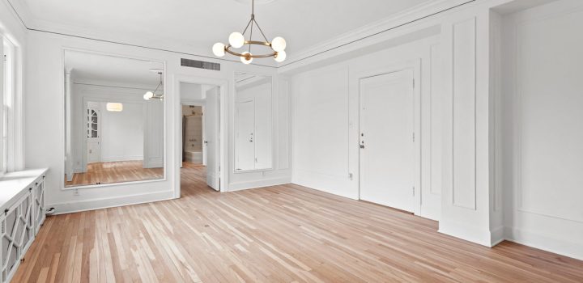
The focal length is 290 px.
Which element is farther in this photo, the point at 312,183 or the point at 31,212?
the point at 312,183

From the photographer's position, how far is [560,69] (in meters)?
2.79

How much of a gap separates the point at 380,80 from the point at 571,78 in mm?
2281

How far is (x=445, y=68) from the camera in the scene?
336 cm

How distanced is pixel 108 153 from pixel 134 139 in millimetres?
437

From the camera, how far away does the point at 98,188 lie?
14.6 feet

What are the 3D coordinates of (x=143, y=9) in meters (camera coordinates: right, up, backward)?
(-1.90, 1.70, -3.68)

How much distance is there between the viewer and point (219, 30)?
14.5ft

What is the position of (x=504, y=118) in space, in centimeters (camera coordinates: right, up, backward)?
(236, 26, -316)

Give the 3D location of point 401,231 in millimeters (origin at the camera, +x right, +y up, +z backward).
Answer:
(1303, -1073, -3398)

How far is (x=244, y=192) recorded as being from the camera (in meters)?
5.63

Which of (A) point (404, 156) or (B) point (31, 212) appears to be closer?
(B) point (31, 212)

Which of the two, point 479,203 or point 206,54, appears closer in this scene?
point 479,203

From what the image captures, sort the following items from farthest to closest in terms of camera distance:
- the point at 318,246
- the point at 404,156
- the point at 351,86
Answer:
the point at 351,86
the point at 404,156
the point at 318,246

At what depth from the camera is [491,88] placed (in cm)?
301

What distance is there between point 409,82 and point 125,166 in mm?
4706

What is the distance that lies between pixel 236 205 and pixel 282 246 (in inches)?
70.7

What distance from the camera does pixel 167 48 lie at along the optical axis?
4.93 meters

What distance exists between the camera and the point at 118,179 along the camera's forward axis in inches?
182

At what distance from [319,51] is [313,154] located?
82.3 inches

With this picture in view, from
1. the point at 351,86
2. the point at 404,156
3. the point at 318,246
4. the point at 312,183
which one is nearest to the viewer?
the point at 318,246

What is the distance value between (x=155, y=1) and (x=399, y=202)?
14.1 ft

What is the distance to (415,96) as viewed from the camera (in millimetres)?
4090
